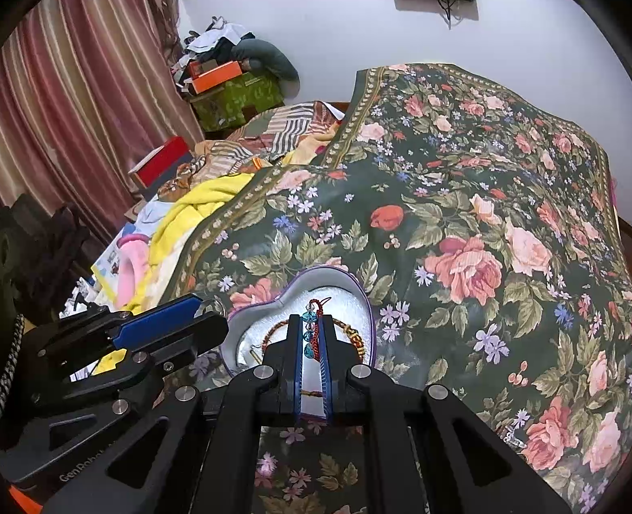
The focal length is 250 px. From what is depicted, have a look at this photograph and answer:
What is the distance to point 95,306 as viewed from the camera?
10.2 centimetres

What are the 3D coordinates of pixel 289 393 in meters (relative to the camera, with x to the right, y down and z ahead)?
(-0.008, 0.043, 0.071)

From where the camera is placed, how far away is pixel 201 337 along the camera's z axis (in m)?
0.104

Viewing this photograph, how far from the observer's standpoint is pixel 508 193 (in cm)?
22.5

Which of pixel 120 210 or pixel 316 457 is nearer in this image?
pixel 316 457

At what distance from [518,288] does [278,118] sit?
0.960 meters

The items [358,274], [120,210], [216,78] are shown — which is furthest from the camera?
[120,210]

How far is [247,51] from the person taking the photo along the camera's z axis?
972 millimetres

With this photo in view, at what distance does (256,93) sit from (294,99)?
0.310 meters

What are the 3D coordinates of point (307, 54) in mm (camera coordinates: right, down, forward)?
(-33, -1169, 1089)

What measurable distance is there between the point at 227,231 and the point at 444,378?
226 mm

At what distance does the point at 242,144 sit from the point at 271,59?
76.6 cm

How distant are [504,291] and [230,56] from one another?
1.494 meters

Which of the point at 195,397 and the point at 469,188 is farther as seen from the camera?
the point at 469,188

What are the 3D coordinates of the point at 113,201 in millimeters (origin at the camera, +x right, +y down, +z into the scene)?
(-1188, -337, 1091)

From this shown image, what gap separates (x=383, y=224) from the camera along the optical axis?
19.1 cm

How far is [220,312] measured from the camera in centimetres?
18.6

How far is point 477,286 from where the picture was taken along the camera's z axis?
139mm

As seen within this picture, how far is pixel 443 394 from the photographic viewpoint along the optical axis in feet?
0.206

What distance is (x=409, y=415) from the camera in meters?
0.062

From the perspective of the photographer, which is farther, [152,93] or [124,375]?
[152,93]

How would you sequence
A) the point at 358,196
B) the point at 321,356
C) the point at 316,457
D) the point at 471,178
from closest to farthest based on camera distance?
the point at 321,356, the point at 316,457, the point at 358,196, the point at 471,178

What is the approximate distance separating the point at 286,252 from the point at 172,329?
12.8 centimetres
